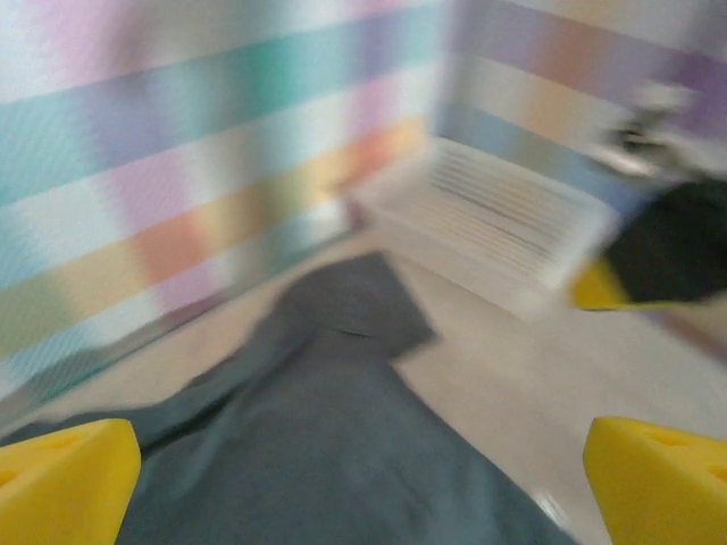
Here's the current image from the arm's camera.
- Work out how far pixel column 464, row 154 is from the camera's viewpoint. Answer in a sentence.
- The depth of pixel column 464, row 154 is 81.4 centimeters.
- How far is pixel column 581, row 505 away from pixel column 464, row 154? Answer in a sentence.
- The direct distance between pixel column 581, row 505 and pixel column 464, row 154 works out to 57.8 centimeters.
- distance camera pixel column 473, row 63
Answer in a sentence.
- The range from the camera to pixel column 473, row 63 is 75.6 centimeters.
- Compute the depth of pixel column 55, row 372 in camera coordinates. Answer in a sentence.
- In this image, the depth of pixel column 55, row 372 is roughly 54.9 centimeters.
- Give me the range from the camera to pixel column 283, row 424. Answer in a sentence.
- Pixel column 283, row 424 is at a depth of 53.7 centimeters.
